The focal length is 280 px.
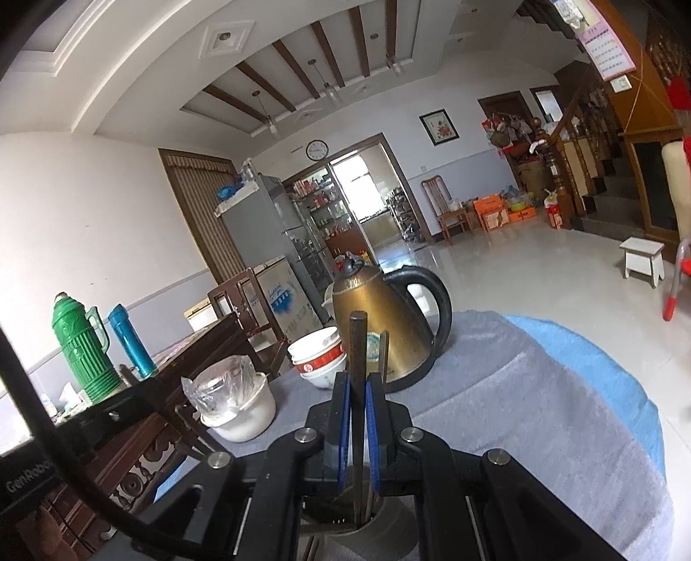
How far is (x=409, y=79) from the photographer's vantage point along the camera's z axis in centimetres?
367.8

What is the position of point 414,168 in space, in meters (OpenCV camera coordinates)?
(1.094, -1.833, 4.204)

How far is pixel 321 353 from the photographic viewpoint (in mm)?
524

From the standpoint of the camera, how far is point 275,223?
288.3 cm

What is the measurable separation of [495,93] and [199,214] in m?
4.95

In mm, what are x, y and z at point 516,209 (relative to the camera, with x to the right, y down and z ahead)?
(2484, -1105, 3477)

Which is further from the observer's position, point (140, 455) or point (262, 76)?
point (262, 76)

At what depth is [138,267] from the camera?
1.66 m

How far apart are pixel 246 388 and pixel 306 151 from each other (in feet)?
14.82

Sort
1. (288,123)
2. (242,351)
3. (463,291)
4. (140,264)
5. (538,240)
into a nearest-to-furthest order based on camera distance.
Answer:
(242,351), (140,264), (463,291), (538,240), (288,123)

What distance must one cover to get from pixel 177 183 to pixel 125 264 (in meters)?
1.25

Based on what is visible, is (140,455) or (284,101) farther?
(284,101)

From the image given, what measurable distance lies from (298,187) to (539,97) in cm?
488.7

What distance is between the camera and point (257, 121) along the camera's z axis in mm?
3338

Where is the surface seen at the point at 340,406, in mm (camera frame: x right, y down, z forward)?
(-2, 44, 91)

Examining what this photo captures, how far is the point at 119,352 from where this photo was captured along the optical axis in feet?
4.16

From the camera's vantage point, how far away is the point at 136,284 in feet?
5.25

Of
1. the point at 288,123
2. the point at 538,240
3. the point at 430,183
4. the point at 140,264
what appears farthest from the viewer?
the point at 430,183

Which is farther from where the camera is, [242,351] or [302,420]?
[242,351]

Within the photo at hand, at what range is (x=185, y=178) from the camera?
2582mm

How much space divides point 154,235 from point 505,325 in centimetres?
243.5

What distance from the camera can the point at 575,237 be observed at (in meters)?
2.02

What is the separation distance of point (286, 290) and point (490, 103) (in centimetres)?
454.8
